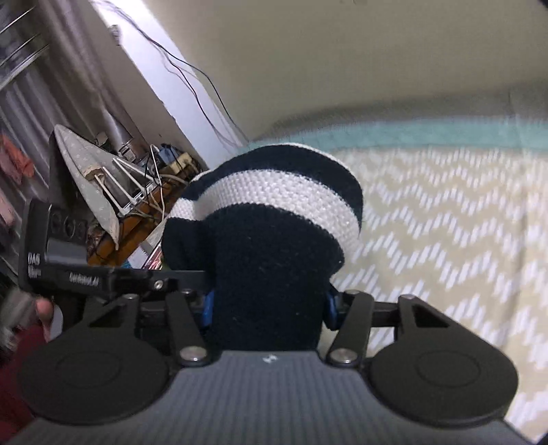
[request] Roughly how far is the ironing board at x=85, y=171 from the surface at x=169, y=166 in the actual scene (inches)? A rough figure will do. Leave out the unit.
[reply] 12
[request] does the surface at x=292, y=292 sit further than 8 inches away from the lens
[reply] No
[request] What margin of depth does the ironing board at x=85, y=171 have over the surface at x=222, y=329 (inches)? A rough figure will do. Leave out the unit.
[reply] 21
